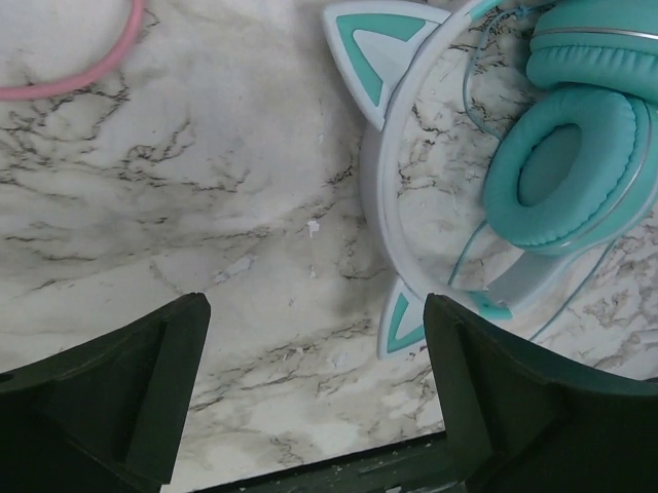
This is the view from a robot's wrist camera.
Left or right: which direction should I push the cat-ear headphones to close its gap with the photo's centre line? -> Left.
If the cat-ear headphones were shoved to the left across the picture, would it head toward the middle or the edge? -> The middle.
